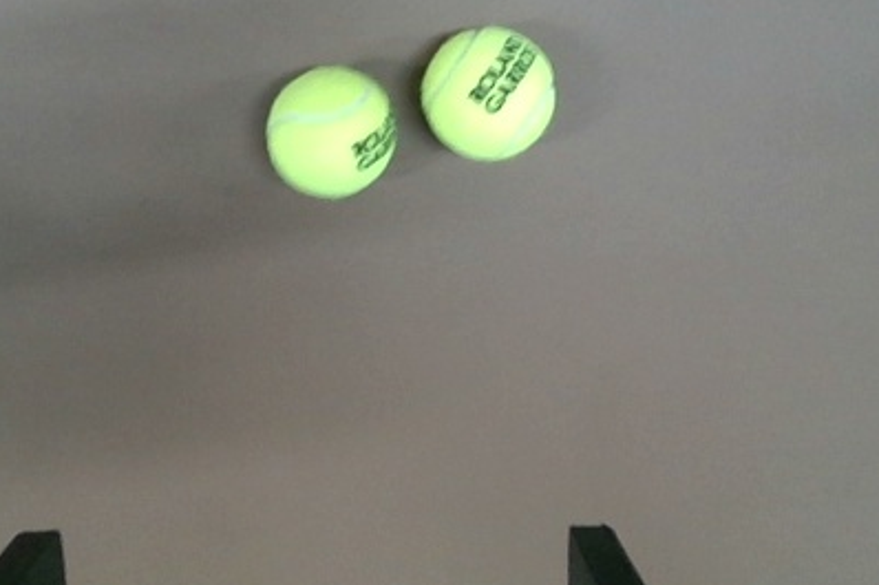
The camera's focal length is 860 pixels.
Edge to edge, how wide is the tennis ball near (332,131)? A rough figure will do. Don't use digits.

Seven centimetres

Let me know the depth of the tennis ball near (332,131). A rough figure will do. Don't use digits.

Forty-three centimetres

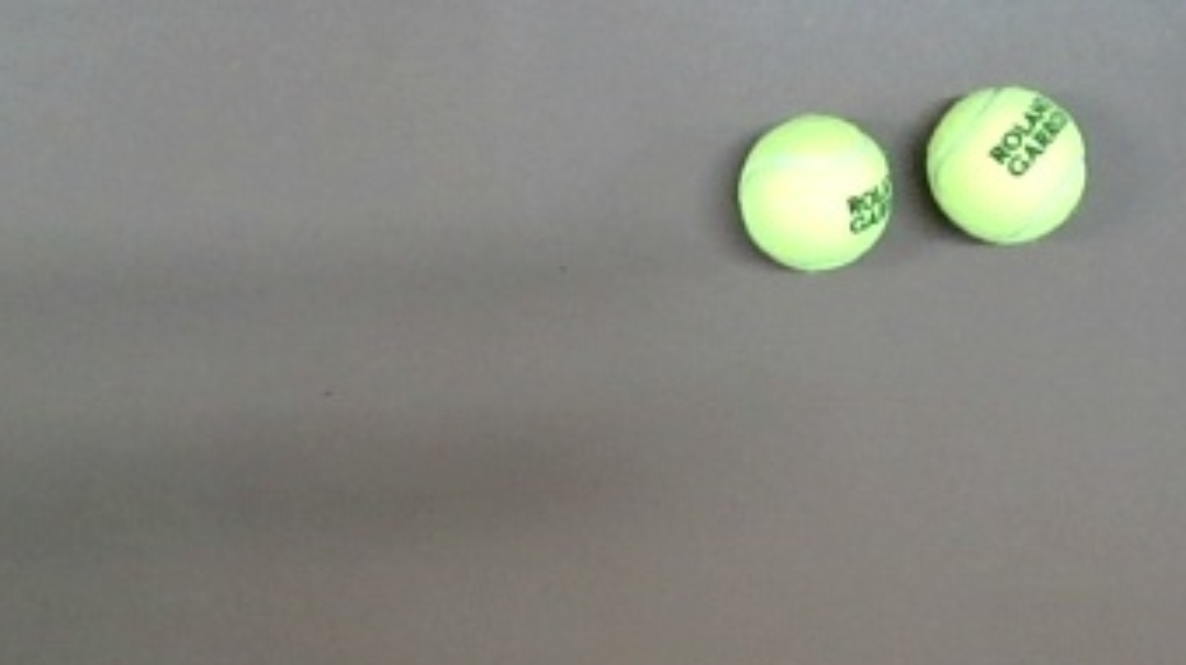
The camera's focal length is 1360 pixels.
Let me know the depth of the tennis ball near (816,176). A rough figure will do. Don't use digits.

Fifty-eight centimetres

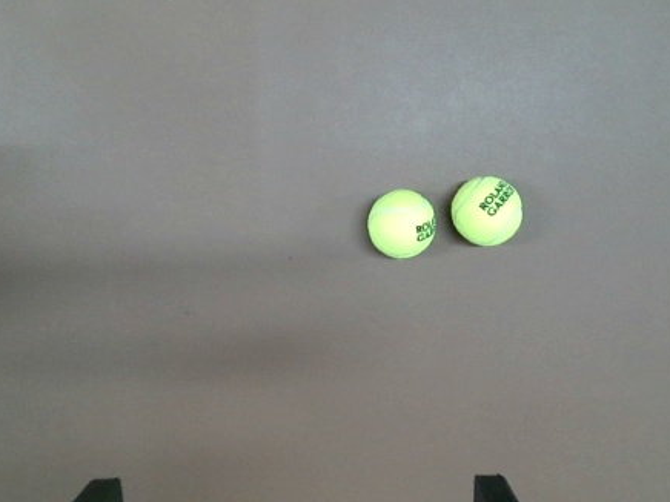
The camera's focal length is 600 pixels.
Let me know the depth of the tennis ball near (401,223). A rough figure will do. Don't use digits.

Fifty-seven centimetres

